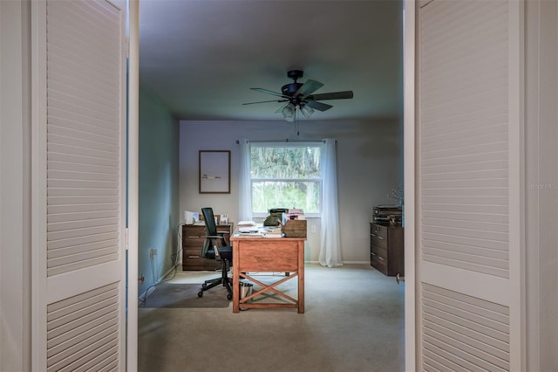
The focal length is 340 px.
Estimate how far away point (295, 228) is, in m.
3.494
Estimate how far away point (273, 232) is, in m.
3.708
